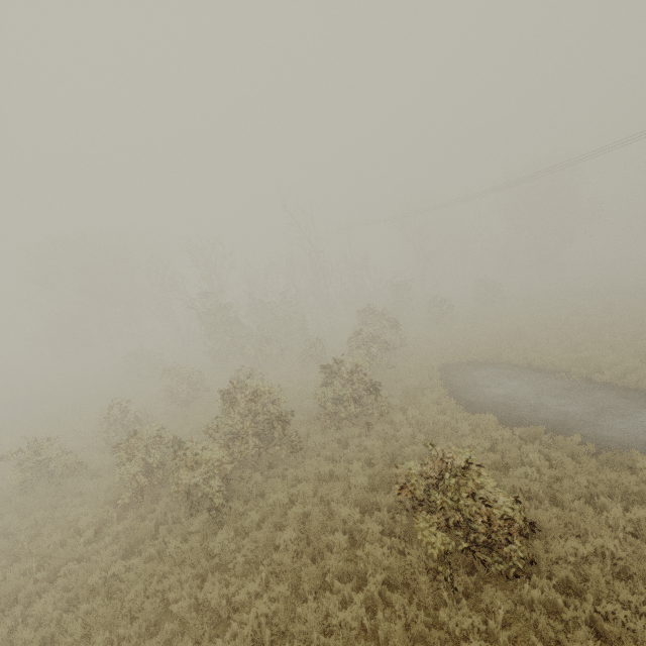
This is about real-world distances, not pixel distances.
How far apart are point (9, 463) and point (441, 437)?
1866 cm

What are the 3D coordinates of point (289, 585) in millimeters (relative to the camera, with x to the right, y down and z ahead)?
(-698, 5425, 6664)

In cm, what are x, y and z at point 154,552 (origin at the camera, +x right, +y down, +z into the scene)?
(-411, 561, 789)

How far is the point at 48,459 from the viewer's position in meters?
12.2

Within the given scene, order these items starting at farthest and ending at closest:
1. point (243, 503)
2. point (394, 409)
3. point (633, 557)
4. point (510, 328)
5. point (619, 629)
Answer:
point (510, 328), point (394, 409), point (243, 503), point (633, 557), point (619, 629)

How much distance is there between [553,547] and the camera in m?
6.21

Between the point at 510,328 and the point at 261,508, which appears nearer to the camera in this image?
the point at 261,508

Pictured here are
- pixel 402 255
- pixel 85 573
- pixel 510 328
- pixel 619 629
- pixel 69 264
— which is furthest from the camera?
pixel 402 255

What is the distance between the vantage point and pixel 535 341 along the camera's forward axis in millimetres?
19422

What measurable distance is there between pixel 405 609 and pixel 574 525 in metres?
3.74

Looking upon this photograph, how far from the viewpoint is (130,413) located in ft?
47.9

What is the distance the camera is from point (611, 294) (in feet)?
95.3

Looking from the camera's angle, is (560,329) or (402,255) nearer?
(560,329)

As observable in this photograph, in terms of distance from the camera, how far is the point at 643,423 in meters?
10.4

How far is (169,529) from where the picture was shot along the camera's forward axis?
8945mm

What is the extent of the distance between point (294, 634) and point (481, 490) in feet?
13.7

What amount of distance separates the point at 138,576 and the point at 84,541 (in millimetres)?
2755

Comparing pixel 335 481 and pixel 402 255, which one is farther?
pixel 402 255

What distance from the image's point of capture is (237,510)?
9.14m

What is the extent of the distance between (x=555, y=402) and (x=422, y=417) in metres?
5.33

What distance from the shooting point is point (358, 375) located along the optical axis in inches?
461
